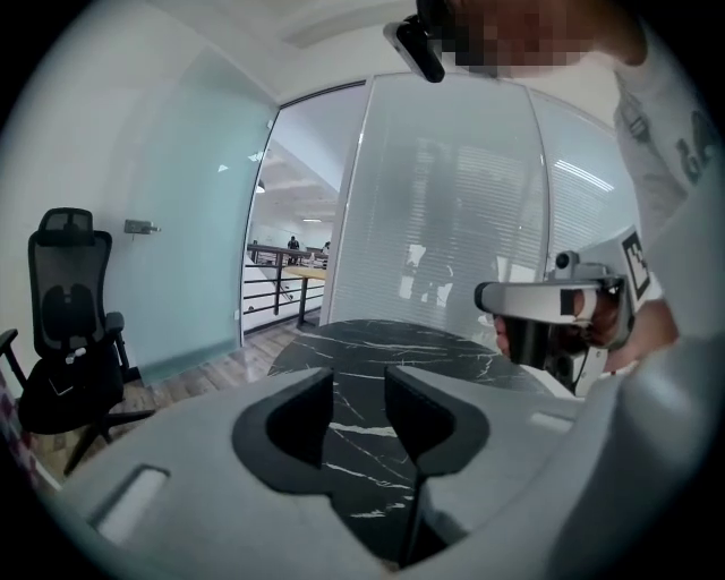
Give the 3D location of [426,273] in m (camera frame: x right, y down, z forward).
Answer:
(0.305, -0.074, 0.785)

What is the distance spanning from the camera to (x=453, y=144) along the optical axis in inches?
26.29

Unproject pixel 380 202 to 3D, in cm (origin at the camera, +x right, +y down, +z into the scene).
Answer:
(9.1, -45.3, 83.1)

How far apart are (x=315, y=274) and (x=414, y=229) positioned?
1.189 meters

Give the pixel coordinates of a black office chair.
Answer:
(69, 329)

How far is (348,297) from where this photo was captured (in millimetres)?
933

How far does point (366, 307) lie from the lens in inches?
35.54

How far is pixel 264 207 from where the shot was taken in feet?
8.000

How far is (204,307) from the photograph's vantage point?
3.363ft

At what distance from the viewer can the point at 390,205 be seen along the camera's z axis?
32.10 inches

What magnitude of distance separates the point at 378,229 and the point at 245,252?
1.169m

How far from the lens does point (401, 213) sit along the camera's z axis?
0.800m

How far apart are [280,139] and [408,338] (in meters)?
2.206

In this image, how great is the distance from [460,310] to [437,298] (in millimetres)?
125

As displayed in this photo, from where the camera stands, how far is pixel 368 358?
44.0 centimetres

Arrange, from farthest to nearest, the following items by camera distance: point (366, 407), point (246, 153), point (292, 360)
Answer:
point (246, 153)
point (292, 360)
point (366, 407)

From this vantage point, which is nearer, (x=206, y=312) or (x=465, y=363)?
(x=465, y=363)

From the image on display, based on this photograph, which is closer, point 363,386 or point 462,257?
point 363,386
